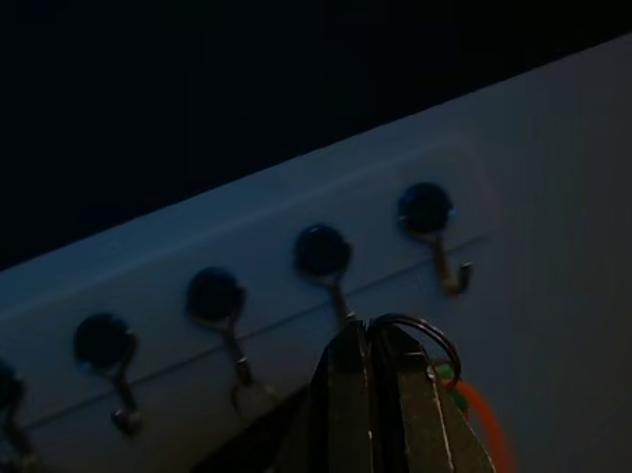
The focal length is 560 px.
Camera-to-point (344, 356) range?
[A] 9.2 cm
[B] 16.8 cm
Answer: A
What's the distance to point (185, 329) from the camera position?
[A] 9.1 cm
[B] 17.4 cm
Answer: B
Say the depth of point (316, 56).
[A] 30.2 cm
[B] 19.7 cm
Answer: B
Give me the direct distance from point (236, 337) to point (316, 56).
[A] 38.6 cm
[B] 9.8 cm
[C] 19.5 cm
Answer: B
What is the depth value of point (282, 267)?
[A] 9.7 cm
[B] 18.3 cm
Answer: B
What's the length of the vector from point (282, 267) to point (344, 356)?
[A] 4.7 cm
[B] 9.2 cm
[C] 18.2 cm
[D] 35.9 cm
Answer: B
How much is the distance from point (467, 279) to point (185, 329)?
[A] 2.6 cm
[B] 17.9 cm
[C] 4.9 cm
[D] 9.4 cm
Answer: D
